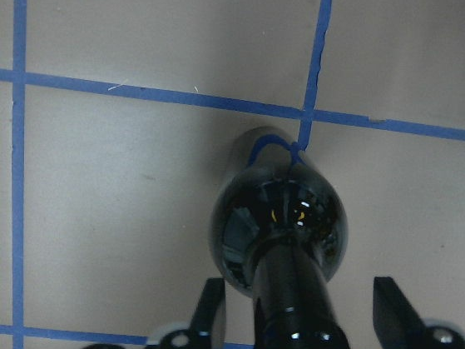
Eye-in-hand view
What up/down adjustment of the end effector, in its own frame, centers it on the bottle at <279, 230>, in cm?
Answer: up by 2.6 centimeters
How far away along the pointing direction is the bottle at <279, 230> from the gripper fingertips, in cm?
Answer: 0.8 centimeters
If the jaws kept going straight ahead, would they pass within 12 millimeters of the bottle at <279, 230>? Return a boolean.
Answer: false
